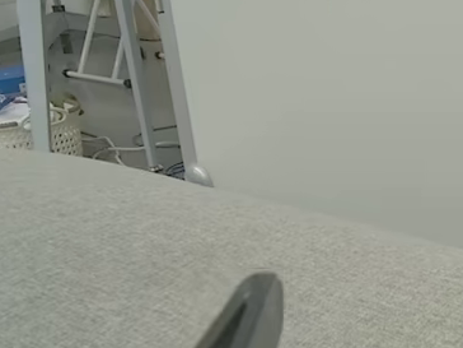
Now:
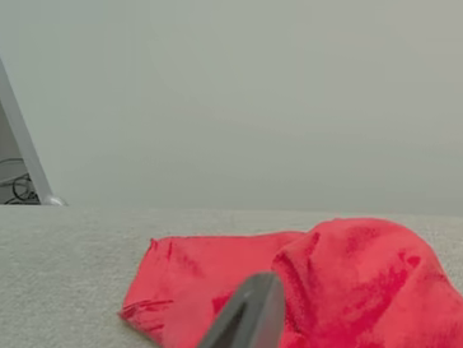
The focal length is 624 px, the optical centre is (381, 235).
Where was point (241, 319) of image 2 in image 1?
on the gripper
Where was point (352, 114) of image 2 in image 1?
out of view
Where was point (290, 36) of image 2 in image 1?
out of view
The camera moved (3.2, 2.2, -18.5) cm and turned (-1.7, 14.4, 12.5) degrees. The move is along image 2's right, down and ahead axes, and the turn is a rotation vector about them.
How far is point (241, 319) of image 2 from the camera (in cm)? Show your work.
Same point in image 1: it moves with the camera, so can't triangulate
Depth ~ 9.7 cm
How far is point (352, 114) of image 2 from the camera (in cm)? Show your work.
Same point in image 1: out of view, so can't triangulate
Depth ~ 69.0 cm
